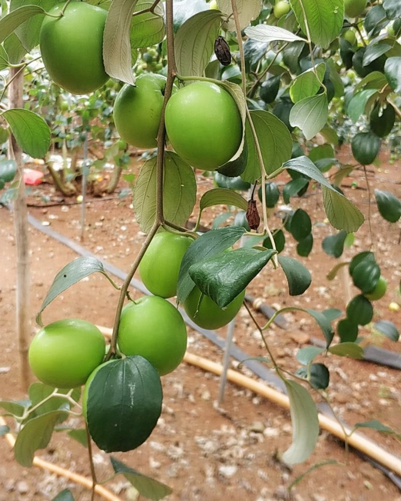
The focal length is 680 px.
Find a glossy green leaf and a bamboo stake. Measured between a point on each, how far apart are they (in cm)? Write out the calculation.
Glossy green leaf: pixel (124, 403), depth ≈ 49.3 cm
Bamboo stake: pixel (21, 238), depth ≈ 138.4 cm
Offset across the image ≈ 34.0 cm
Depth offset = 138.4 - 49.3 = 89.1 cm
Straight-line distance = √(offset across the image² + depth offset²) = √(34.0² + 89.1²) = 95.4 cm
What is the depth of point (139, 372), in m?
0.505
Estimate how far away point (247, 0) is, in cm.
61.1
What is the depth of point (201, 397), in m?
1.735
